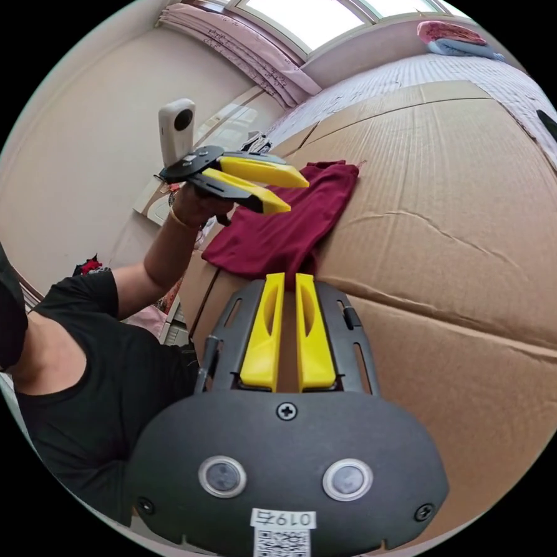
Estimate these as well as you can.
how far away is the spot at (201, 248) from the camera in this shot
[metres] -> 1.210 metres
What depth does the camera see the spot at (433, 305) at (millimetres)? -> 151 millimetres
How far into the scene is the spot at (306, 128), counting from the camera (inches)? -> 37.0 inches
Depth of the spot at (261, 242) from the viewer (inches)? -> 19.1 inches
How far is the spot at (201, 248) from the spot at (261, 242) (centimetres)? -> 90.2 centimetres
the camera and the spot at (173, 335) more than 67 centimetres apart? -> yes
